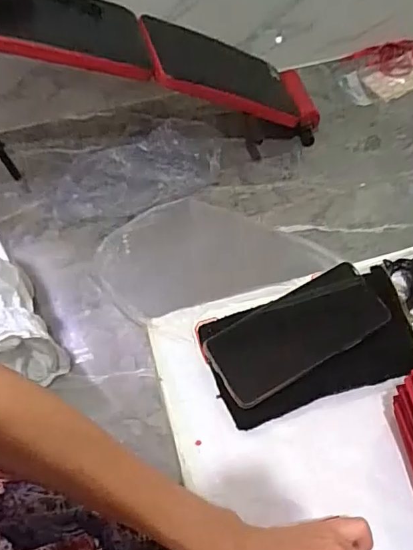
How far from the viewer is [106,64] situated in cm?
145.9

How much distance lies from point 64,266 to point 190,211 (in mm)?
1007

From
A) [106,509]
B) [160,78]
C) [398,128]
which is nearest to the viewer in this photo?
[106,509]

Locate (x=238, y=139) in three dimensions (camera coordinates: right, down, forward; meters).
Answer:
(0.114, -0.413, 1.712)

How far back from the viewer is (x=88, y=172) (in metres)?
1.752

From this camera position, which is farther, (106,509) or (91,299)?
(91,299)

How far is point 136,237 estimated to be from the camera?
2.292 ft

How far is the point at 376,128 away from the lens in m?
1.683

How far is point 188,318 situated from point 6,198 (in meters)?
1.425

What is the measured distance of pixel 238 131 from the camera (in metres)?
1.710

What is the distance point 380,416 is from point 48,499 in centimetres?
31.4

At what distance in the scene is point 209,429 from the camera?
44.6 centimetres

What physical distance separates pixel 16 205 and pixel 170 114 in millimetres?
576

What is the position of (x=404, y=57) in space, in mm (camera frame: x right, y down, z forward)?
(683, -723, 1798)

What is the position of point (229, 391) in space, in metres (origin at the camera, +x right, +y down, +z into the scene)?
(0.021, 0.105, 0.439)

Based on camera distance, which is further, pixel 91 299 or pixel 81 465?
pixel 91 299

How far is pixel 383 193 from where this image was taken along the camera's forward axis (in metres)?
1.582

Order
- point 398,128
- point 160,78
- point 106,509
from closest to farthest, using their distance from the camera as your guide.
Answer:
point 106,509, point 160,78, point 398,128

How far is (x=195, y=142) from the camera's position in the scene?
1.714 m

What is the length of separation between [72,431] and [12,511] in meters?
0.153

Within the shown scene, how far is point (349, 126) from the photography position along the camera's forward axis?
1716 millimetres

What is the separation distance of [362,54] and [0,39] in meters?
1.163

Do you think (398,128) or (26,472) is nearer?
(26,472)
